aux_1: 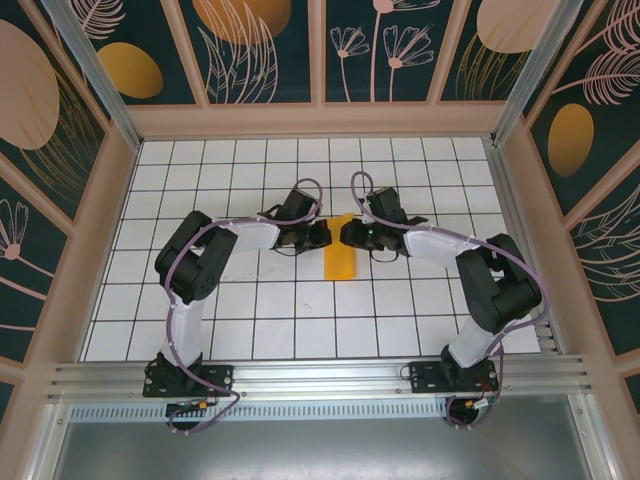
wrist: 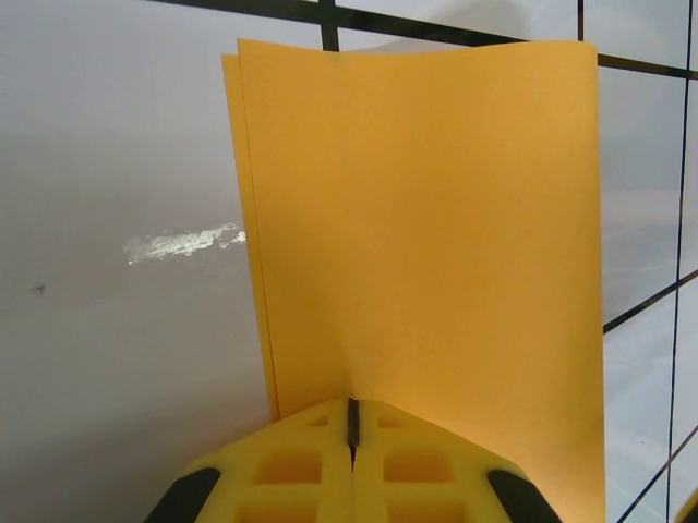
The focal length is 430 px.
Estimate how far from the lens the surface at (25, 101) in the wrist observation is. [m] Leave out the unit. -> 0.058
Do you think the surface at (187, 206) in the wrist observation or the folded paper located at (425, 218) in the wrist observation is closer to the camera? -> surface at (187, 206) in the wrist observation
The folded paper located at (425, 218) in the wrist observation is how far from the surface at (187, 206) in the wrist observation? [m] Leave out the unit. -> 0.053
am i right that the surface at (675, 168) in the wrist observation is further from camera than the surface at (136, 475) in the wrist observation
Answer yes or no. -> yes
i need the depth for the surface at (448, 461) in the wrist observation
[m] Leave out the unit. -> 0.067
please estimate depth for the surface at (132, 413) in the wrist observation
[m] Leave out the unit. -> 0.070
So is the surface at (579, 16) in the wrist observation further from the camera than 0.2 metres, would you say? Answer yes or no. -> no
